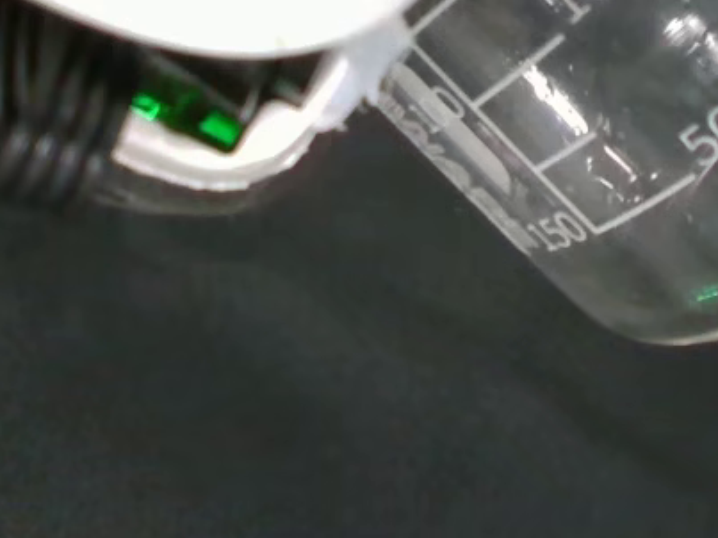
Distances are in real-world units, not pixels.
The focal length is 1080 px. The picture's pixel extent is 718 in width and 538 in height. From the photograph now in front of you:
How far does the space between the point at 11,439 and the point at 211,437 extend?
45 mm

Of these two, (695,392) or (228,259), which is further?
(695,392)

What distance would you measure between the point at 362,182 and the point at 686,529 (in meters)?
0.143

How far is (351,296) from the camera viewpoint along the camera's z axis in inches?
10.96

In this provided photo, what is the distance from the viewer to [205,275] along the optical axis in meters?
0.263

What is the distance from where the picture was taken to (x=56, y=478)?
25.0cm

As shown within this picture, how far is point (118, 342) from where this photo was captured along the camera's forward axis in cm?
25.5

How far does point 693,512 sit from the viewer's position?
321mm

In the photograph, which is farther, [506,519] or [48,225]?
[506,519]

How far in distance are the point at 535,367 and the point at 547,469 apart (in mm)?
28

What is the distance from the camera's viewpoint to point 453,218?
0.950 ft

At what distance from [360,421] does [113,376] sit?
64 millimetres

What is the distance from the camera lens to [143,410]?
0.258 metres

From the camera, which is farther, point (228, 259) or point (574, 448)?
point (574, 448)

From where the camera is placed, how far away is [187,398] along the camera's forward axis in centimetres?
26.2

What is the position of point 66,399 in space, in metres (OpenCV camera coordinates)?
(-0.066, 0.030, 0.251)

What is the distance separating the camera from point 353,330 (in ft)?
0.914

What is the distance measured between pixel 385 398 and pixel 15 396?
91 mm

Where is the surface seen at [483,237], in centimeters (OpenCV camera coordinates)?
(3.4, -0.8, 29.3)

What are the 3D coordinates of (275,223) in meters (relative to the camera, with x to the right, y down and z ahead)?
(-0.021, -0.011, 0.270)

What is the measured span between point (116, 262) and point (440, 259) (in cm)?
8.5
